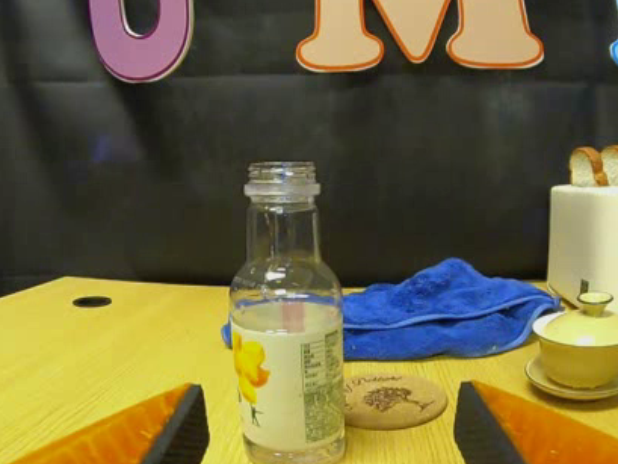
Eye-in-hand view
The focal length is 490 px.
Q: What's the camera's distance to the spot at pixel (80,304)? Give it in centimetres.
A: It's about 60.8cm away.
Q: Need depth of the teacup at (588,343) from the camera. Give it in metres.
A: Maybe 0.287m.
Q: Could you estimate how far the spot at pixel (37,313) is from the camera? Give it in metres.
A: Somewhere near 0.566m.
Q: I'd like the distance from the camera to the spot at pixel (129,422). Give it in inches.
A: It's 4.4in away.
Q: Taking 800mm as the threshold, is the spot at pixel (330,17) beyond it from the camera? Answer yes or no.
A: no
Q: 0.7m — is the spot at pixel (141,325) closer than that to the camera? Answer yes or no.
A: yes
